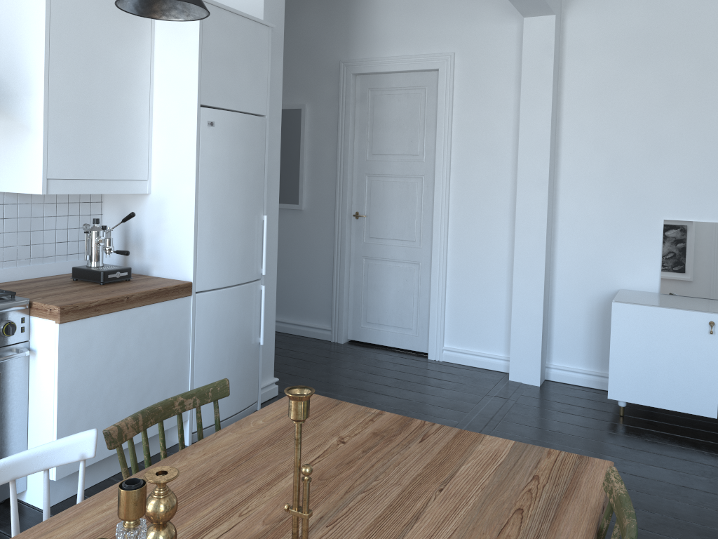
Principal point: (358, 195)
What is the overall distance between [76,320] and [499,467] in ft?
6.21

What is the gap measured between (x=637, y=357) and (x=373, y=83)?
295 cm

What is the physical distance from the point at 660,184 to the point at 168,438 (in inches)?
138

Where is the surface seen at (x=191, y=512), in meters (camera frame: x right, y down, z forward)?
(-0.37, 0.69, 1.35)

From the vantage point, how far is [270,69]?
12.4 feet

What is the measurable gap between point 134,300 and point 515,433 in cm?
227

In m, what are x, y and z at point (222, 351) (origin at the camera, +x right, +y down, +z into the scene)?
(-0.76, 0.87, 3.46)

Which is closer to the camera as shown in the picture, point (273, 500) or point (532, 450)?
point (273, 500)

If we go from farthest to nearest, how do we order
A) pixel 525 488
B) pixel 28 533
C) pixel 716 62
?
pixel 716 62 → pixel 525 488 → pixel 28 533

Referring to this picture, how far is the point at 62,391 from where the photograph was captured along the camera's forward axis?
8.54 ft

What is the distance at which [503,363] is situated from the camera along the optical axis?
15.6ft

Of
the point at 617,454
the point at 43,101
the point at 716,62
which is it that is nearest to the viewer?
the point at 43,101

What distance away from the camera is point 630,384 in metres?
3.83

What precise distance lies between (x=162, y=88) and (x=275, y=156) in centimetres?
89

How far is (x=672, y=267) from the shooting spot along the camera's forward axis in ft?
13.7

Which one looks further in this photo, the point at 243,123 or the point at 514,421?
the point at 514,421

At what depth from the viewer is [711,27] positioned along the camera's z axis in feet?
13.4

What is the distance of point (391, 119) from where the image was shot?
5246 mm

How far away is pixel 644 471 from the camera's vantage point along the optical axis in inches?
125

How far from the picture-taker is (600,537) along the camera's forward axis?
4.41ft

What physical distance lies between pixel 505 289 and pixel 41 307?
3.27 meters

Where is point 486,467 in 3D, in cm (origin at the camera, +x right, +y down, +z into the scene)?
(33, 71, 161)

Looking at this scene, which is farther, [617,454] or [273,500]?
[617,454]
